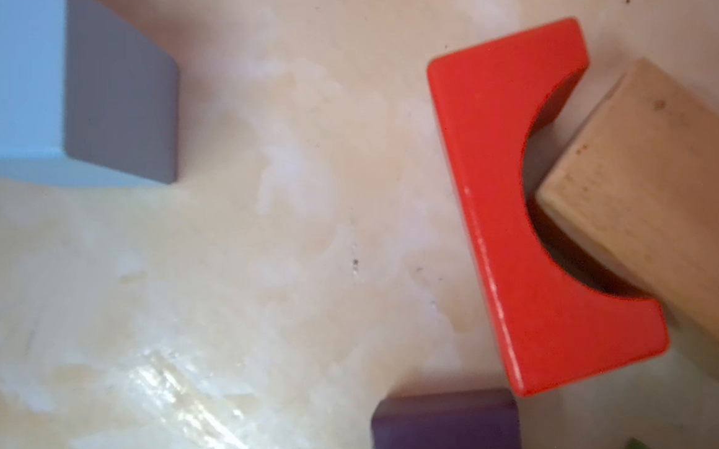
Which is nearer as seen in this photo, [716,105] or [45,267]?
[716,105]

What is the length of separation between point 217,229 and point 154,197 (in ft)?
0.056

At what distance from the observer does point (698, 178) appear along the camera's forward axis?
6.2cm

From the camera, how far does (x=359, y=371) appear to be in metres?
0.100

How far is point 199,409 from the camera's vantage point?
0.107 m

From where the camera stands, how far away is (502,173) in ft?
0.232

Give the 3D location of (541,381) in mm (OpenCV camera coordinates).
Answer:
(31, 25, 65)

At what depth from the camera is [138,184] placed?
0.111 meters

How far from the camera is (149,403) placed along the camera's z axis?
4.33 inches

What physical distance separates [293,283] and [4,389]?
73 millimetres

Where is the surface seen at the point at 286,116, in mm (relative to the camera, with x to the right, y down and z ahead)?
(-16, -24, 111)

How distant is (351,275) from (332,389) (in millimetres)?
26

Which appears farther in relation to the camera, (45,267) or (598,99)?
(45,267)

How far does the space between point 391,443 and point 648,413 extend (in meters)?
0.061

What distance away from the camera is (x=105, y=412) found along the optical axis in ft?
0.368

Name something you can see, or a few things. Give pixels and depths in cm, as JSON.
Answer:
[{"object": "red arch block", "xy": [499, 191], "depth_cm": 7.1}, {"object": "purple brick", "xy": [449, 448], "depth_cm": 7.8}]

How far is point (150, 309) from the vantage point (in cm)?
11.2

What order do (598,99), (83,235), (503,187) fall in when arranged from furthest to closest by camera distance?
(83,235) → (598,99) → (503,187)
